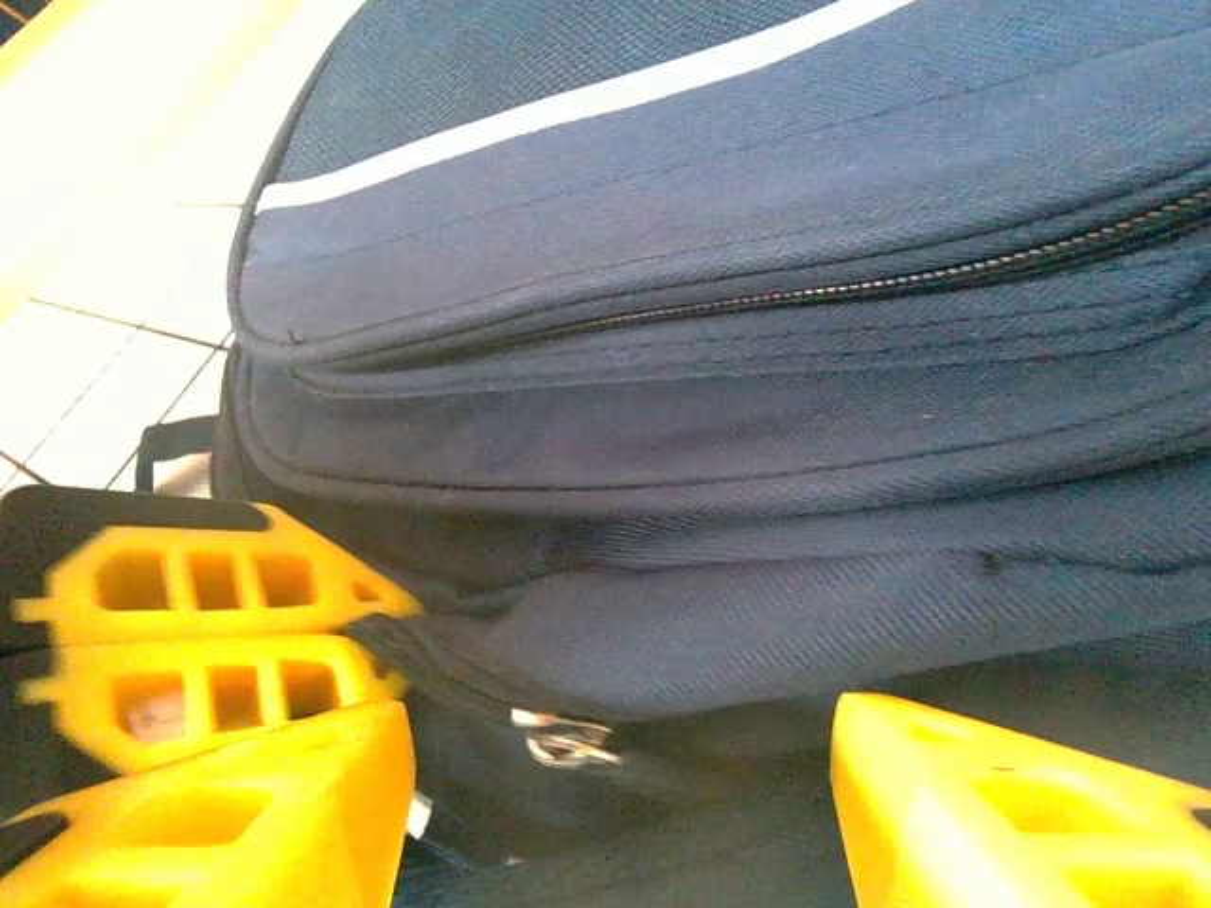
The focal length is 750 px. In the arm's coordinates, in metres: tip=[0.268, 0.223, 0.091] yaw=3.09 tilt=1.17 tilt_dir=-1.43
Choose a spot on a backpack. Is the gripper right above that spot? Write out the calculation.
Backpack: at (742, 350)
Spot straight below the gripper: (720, 806)
Error right in the picture ≈ 0.024 m
Error up in the picture ≈ 0.055 m
Picture right, in the arm's axes = (cos(yaw), sin(yaw)) = (cos(3.09), sin(3.09)) = (-0.999, 0.052)
Picture up, in the arm's axes = (-sin(yaw), cos(yaw)) = (-0.052, -0.999)
Move = error right · picture right + error up · picture up = 0.024 · (-0.999, 0.052) + 0.055 · (-0.052, -0.999) = (-0.027, -0.054) m
New position = tip + move = (0.268, 0.223) + (-0.027, -0.054) = (0.241, 0.169) m
Distance to move = √((-0.027)² + (-0.054)²) = 0.060 m
Lined up (within 0.02 m)? 0.060 ≥ 0.02, so no
